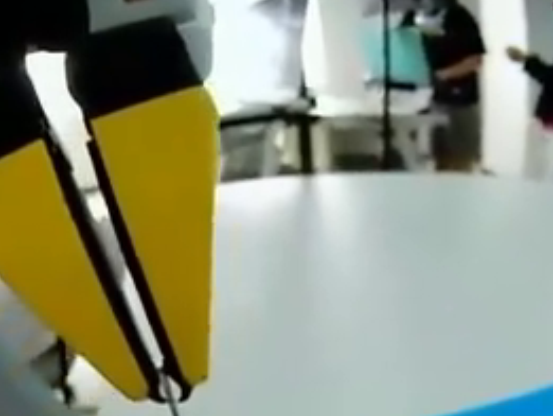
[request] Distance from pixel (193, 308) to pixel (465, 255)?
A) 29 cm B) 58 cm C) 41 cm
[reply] C)
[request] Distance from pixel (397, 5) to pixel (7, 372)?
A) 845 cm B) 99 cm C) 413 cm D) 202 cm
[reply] D)
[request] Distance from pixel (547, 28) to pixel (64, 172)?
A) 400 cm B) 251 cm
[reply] A)
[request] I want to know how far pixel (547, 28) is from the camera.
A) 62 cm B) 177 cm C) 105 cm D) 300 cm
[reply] D)
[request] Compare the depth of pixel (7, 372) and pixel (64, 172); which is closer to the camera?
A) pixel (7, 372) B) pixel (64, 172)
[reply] B)
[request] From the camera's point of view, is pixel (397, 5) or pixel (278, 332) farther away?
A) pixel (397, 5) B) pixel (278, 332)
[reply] A)
